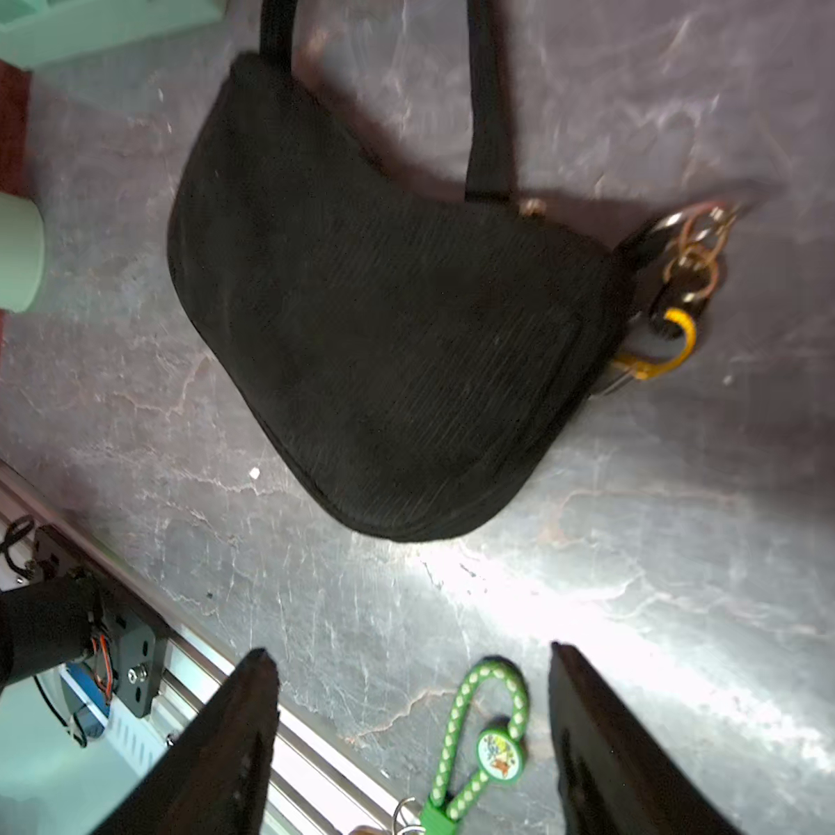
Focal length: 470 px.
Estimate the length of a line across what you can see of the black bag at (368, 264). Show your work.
Physical size ≈ 17.3 cm
Edges: (212, 349), (510, 187)
Size in pixels = √((510 - 212)² + (349 - 187)²) = 339 px
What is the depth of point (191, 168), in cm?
27.3
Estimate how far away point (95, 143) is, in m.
0.403
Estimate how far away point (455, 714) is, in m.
0.217
